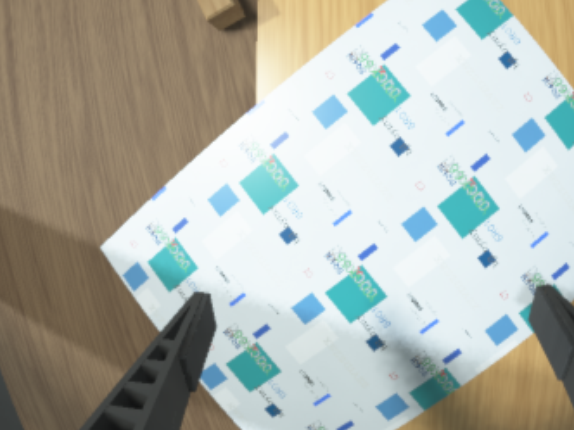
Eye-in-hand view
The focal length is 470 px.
Question: Tell me the distance from the camera to pixel (481, 252).
Answer: 25.1 cm

Question: Guess how far pixel (459, 156) is from the lens.
Answer: 24.9 cm

Question: What's the camera depth reading for pixel (516, 87)?
Answer: 23.7 cm

Question: Find the distance between pixel (279, 287) and the camera.
Answer: 27.8 cm

Question: Along the viewing direction, how far away is pixel (486, 107)?
Answer: 24.3 cm

Question: What's the as-the-crow-flies distance from pixel (459, 156) to pixel (279, 287)?
Answer: 13.0 cm

Question: How far away does pixel (313, 258) sit from the point where this was shot?
Answer: 27.2 cm

Question: Estimate the camera's range to pixel (351, 427).
Answer: 27.7 cm

